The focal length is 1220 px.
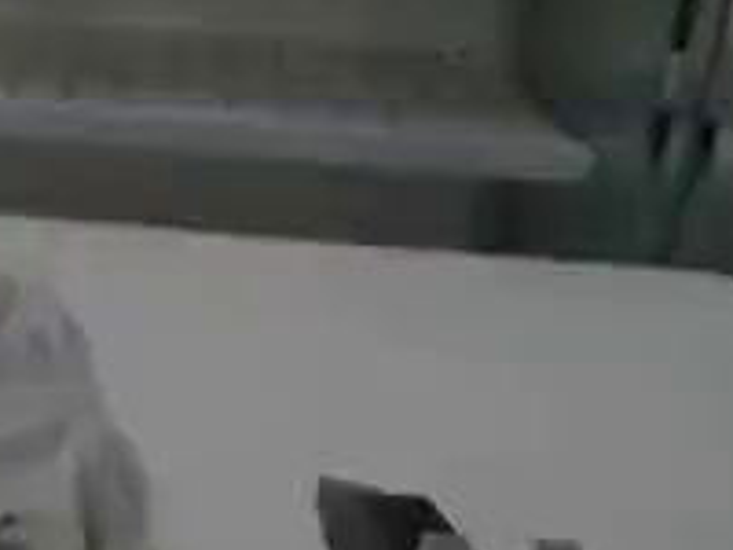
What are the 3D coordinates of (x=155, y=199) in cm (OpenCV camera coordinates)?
(-28.2, -10.0, 159.9)

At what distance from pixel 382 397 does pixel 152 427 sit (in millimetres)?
108

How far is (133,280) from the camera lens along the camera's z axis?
626 mm

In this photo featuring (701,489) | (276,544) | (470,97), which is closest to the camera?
(276,544)

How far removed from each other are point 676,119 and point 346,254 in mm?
567

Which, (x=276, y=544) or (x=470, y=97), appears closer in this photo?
(x=276, y=544)

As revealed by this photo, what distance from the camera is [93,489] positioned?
430 millimetres

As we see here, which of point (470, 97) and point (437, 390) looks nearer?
point (437, 390)

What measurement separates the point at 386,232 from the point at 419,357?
1074mm

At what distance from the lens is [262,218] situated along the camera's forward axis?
163.0cm

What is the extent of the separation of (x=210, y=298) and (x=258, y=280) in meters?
0.041

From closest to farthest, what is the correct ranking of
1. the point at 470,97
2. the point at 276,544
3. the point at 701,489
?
the point at 276,544 → the point at 701,489 → the point at 470,97

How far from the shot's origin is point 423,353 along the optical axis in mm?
595

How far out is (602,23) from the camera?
144.6 cm

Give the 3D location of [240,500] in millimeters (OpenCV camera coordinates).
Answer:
(-47, 82, 443)

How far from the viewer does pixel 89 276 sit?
2.040ft

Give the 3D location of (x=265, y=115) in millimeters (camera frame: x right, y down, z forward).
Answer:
(-107, -163, 1254)

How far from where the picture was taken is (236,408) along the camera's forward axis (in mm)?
509

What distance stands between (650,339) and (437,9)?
100.7 cm

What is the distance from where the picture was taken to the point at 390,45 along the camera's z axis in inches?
62.96

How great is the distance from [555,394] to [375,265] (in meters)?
0.159

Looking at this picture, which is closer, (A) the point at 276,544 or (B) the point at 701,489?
(A) the point at 276,544

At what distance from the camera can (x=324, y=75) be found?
4.744 ft
